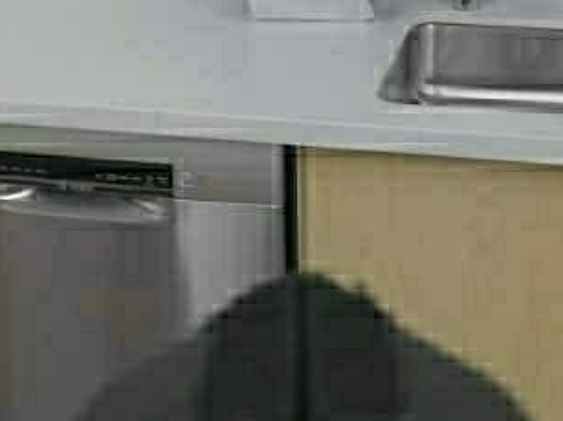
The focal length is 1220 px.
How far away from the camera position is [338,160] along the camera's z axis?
1476 millimetres

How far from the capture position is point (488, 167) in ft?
4.700

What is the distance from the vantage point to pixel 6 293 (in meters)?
1.686

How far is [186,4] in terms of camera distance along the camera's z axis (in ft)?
6.198

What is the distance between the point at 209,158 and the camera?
4.944 feet

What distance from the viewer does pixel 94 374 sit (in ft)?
5.583

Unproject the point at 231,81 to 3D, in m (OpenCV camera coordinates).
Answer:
(-0.064, -0.166, 1.577)

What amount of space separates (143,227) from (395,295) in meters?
0.334

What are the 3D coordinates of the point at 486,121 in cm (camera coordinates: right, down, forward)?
(24.1, -10.5, 143.3)

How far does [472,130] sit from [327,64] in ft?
0.943

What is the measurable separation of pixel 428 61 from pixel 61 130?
574 mm

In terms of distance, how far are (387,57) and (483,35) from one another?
21.6cm

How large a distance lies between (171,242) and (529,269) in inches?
17.93

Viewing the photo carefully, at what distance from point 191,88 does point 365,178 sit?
0.256 metres

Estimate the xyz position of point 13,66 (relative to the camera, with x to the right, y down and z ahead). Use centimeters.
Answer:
(-35.9, -19.3, 165.8)

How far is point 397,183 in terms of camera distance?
1.472 metres

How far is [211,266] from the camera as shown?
1.576m

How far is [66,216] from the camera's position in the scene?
160.2 centimetres
